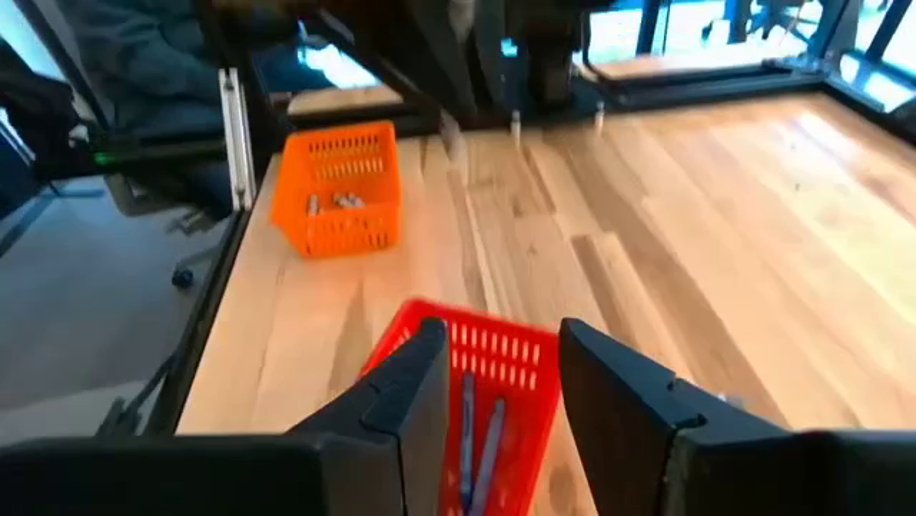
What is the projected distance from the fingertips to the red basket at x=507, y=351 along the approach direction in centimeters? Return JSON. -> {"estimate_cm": 16.9}
